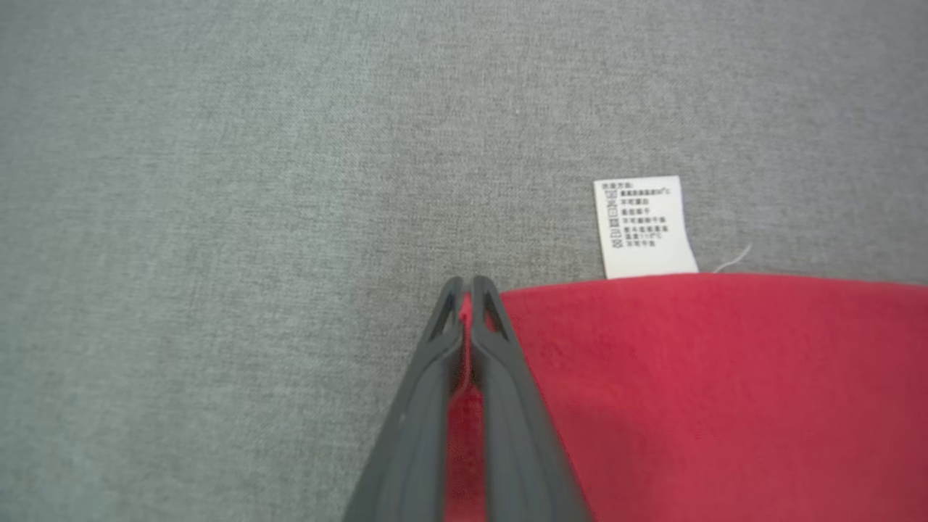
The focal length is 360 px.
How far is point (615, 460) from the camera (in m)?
0.09
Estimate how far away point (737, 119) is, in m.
0.11
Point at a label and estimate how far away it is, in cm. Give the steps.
Position in the image: (644, 226)
Edges: (598, 230), (684, 223)
Size in the image = sqrt((684 - 598)^2 + (230 - 223)^2) = 86 px
True size: about 2.5 cm
Depth = focal length * true size / size in the image = 360 * 2.5 / 86 = 10.5 cm
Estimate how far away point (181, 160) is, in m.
0.12
